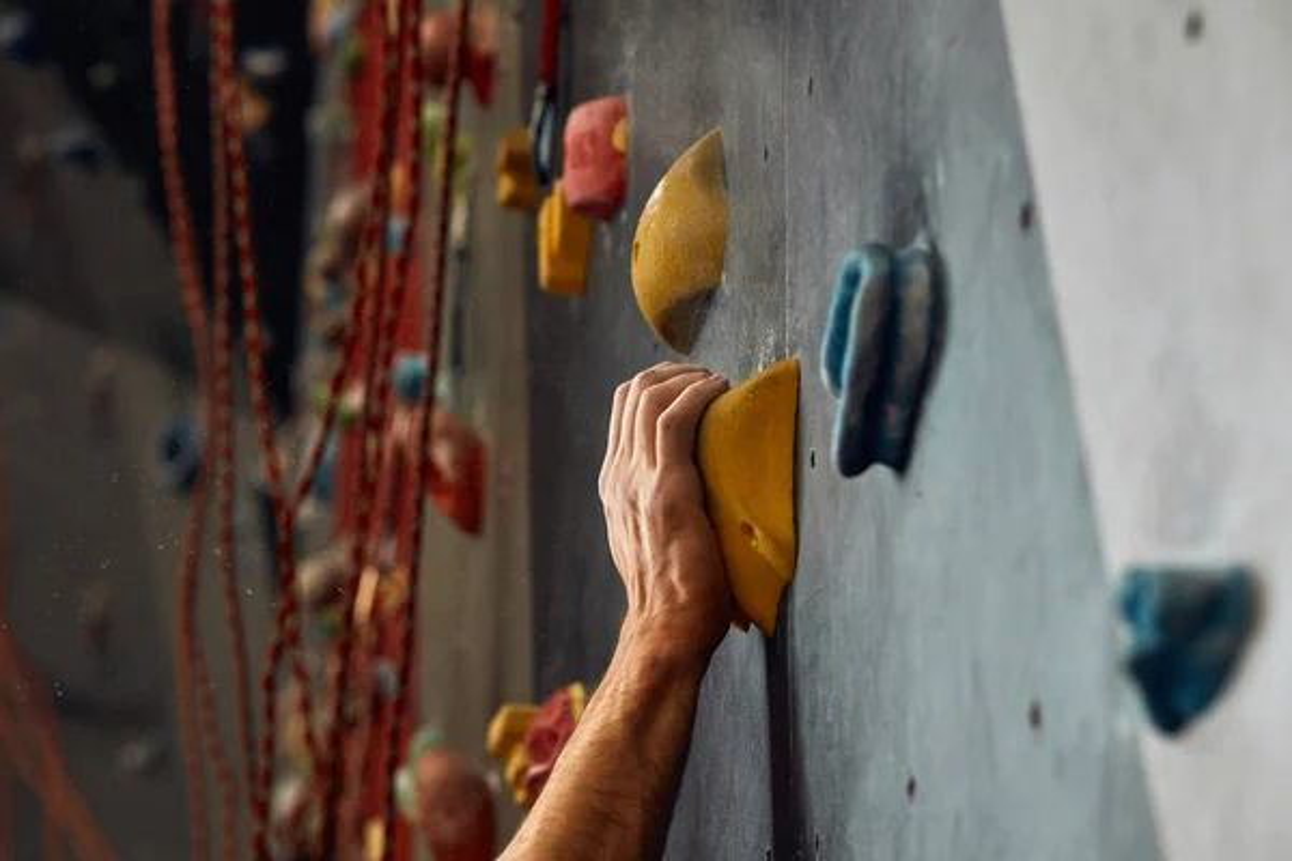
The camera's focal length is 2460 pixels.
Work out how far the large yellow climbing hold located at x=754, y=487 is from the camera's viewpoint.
Roughly 159 cm from the viewpoint.
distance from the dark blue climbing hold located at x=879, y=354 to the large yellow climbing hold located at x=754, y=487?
roughly 22 cm
